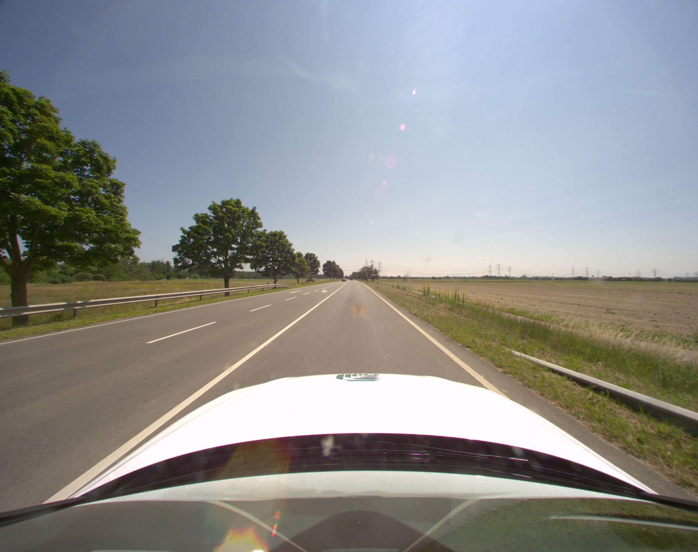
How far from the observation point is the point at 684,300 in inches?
1172

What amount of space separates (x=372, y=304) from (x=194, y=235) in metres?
17.7

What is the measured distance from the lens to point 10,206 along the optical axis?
27.8 feet

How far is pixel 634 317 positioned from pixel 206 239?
32373mm

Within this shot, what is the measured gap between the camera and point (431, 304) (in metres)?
14.2

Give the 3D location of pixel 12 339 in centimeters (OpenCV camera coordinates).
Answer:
(-944, 178, 722)

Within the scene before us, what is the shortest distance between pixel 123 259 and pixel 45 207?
16.2ft

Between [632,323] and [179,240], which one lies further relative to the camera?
[179,240]

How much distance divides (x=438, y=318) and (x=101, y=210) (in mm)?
14162

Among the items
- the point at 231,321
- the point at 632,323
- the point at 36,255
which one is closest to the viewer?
the point at 231,321

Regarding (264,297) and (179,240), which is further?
(179,240)

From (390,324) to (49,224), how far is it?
12720 millimetres

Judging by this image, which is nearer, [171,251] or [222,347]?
[222,347]

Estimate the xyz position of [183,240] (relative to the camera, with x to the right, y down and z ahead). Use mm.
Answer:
(-15180, -2999, 23317)

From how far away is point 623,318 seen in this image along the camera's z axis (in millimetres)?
15963

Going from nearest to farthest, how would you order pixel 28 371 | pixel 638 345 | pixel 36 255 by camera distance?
pixel 28 371 < pixel 638 345 < pixel 36 255

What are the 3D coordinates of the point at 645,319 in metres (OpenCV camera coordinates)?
(17.93, 2.73, 16.03)

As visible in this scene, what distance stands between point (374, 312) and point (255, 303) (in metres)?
8.95

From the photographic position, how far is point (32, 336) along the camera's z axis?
7637mm

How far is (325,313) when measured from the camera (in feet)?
36.8

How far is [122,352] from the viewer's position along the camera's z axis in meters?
5.47

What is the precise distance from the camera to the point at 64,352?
18.3ft

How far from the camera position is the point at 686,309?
69.2ft
